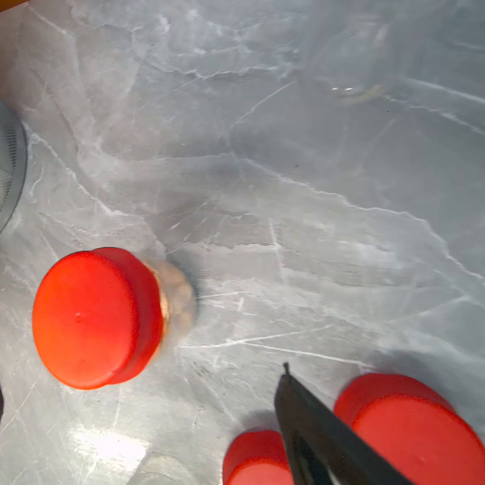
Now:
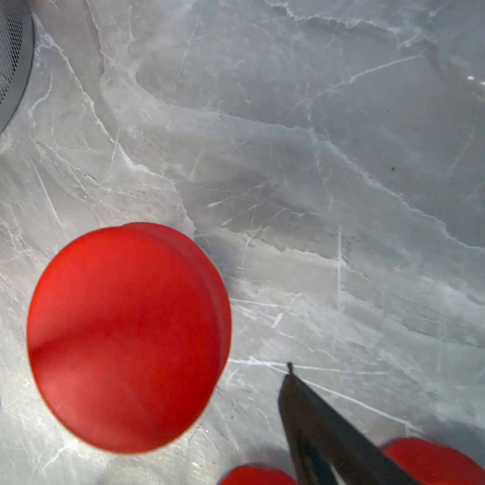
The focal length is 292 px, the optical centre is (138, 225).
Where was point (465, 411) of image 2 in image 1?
[401, 340]
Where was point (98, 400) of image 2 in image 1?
[77, 357]
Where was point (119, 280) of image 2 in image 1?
[77, 283]
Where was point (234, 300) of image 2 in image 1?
[205, 296]
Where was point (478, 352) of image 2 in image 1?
[396, 289]
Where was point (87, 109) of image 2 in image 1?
[71, 180]
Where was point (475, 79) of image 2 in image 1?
[338, 88]
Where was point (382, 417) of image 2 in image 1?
[339, 362]
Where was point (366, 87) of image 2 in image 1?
[264, 112]
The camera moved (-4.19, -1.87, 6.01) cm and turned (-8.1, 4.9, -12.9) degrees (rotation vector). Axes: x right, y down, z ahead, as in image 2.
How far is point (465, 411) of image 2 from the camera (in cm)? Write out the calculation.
Match in image 1: (401, 340)
Lens distortion: small, but non-square pixels can throw off triangulation
Estimated depth ≈ 16.7 cm
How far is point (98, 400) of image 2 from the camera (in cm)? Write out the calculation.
Match in image 1: (77, 357)
Lens distortion: small, but non-square pixels can throw off triangulation
Estimated depth ≈ 9.0 cm
